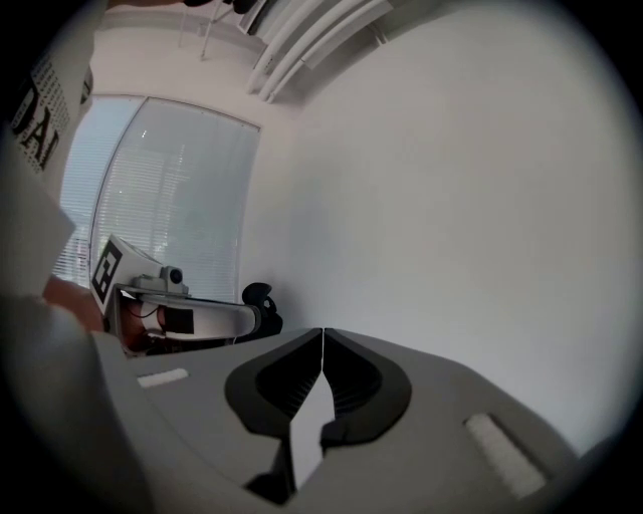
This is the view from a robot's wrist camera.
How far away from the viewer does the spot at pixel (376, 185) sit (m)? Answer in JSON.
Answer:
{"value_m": 0.574}
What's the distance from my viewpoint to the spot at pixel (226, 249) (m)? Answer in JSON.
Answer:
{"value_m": 1.021}
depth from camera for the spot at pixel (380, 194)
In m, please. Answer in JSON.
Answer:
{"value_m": 0.560}
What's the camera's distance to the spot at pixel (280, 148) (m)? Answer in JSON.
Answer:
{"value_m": 1.241}
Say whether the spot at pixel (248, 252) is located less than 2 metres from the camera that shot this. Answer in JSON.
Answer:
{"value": true}
